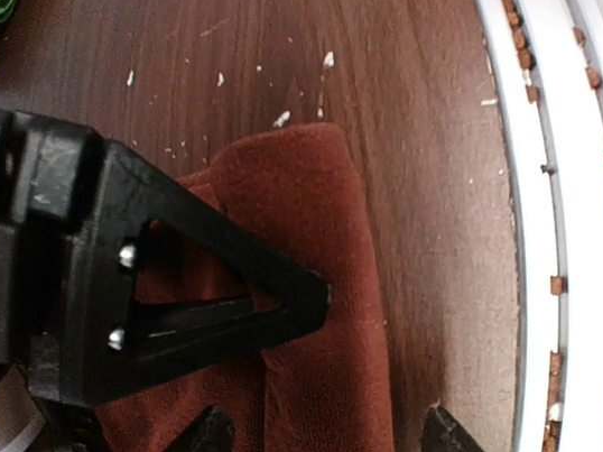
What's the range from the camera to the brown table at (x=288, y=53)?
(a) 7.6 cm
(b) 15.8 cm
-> (b)
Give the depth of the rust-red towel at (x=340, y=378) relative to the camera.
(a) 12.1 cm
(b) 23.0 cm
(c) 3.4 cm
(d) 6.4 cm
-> (a)
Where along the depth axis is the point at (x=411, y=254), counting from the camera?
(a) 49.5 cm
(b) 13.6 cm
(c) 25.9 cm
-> (b)
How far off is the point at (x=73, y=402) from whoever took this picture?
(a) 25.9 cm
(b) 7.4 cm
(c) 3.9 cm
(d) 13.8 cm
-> (b)
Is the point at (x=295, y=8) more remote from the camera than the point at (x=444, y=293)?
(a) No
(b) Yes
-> (b)
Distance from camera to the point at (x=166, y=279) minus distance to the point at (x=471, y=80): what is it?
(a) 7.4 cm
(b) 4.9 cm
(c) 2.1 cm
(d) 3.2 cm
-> (d)
